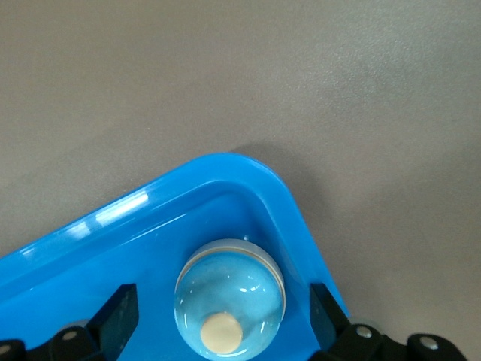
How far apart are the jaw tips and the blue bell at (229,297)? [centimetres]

2.5

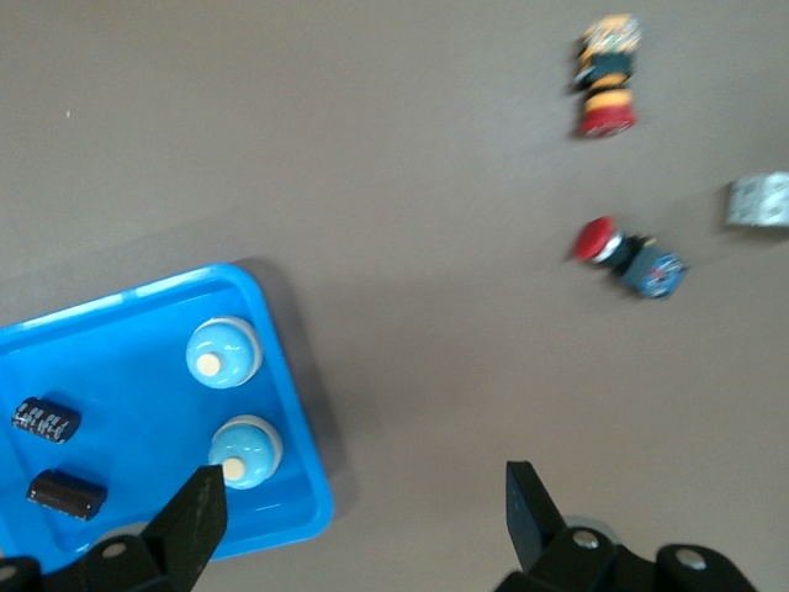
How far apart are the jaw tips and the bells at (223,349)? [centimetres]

27.0

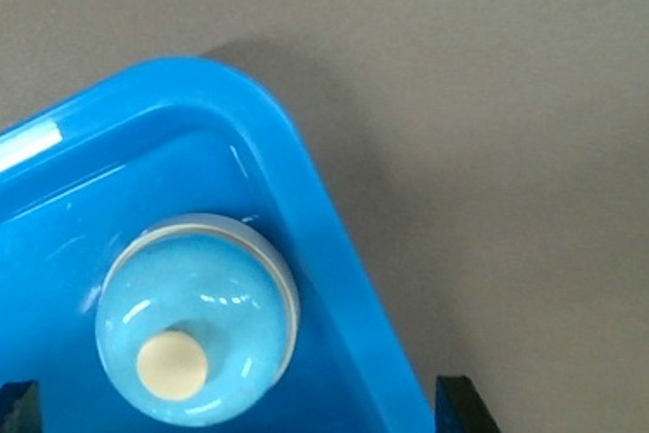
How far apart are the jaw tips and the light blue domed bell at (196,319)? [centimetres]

3.0

